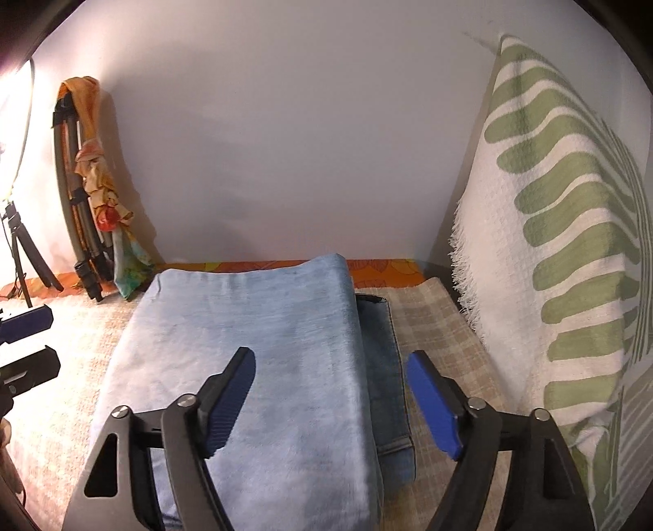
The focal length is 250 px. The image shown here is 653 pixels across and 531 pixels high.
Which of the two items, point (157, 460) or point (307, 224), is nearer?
point (157, 460)

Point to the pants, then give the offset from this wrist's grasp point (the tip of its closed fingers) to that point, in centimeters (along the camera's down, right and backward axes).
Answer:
[299,367], offset (2.7, -2.2, -4.8)

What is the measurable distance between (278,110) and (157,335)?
268mm

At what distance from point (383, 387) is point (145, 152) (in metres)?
0.374

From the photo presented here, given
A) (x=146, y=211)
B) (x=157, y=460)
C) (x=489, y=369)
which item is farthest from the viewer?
(x=146, y=211)

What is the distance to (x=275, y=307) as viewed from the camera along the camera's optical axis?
22.2 centimetres

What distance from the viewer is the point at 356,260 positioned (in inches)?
15.18

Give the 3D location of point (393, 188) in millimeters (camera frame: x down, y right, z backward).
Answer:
(-126, 87, -318)

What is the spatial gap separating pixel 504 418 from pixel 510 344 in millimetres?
217

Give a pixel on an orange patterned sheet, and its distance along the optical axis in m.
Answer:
(380, 270), 0.370 m

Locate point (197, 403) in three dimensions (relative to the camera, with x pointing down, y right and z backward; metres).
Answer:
(0.039, -0.042, -0.067)

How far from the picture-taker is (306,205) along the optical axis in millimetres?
321

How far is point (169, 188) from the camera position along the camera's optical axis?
0.268m

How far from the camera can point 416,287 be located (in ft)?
1.092

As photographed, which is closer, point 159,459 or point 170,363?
point 159,459

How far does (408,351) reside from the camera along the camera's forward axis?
9.76 inches

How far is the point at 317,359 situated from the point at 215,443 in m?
0.119

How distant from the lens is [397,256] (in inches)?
15.53

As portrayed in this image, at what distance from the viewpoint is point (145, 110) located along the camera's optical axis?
0.627 feet
